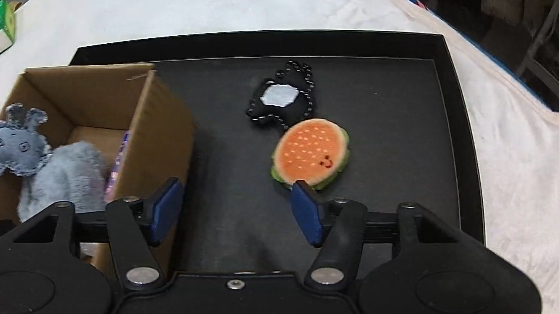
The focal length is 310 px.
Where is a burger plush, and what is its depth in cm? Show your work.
Position in the image: (310, 154)
Opposite edges: (282, 136), (339, 173)
Span in pixels = sqrt((339 - 282)^2 + (173 - 136)^2) = 68 px
Actual span ≈ 5.1 cm
Distance = focal length * actual span / span in pixels = 310 * 5.1 / 68 = 23.2 cm
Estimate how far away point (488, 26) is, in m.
0.51
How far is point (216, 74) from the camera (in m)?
0.32
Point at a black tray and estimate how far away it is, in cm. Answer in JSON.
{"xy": [451, 102], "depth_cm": 23.0}
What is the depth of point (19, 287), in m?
0.04
